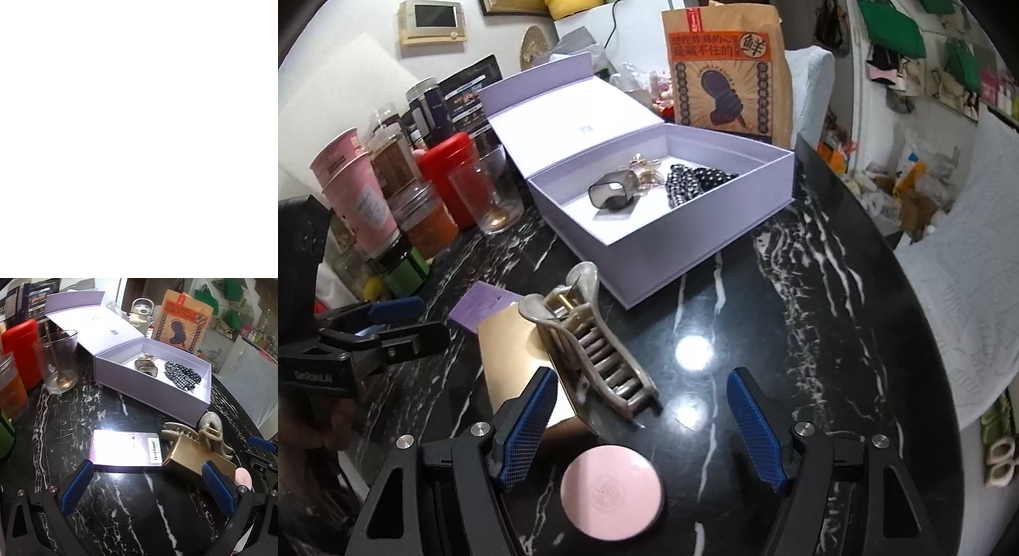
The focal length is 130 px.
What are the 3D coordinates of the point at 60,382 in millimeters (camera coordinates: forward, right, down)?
(203, -145, -64)

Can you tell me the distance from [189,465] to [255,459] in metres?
0.090

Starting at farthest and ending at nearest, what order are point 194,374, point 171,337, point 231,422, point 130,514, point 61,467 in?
1. point 171,337
2. point 194,374
3. point 231,422
4. point 61,467
5. point 130,514

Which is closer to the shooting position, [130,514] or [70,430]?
[130,514]

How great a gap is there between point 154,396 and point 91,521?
207 mm

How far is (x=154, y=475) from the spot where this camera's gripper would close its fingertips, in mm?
47

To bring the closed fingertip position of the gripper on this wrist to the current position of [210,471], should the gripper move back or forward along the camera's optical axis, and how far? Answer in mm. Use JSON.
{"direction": "back", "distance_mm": 44}

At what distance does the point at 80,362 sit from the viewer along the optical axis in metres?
0.310

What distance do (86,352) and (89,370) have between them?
12.9 centimetres

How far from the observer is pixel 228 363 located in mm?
1368

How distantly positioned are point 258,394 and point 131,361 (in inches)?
31.57

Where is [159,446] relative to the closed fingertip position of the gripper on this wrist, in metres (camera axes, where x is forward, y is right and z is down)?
(0.040, 0.019, -0.001)

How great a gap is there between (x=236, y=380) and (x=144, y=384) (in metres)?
0.822

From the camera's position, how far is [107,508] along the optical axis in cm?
12.1

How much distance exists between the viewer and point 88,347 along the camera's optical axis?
0.219 metres

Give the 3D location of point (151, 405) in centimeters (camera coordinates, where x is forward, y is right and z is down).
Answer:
(23.6, 2.2, -2.2)

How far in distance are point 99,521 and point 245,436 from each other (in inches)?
13.00

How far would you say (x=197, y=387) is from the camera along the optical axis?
31.1 cm

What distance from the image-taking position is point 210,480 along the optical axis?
82 mm

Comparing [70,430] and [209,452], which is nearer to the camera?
[209,452]

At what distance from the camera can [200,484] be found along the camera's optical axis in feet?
0.459

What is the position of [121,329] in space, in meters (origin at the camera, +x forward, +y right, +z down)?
(0.303, -0.053, -0.243)

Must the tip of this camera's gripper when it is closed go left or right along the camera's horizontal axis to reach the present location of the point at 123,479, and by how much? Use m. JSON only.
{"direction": "left", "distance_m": 0.027}

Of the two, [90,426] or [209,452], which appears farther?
[90,426]

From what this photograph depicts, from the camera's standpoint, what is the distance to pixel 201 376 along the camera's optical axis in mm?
354

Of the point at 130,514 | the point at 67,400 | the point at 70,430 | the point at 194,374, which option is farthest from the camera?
the point at 194,374

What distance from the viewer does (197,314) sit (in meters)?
0.272
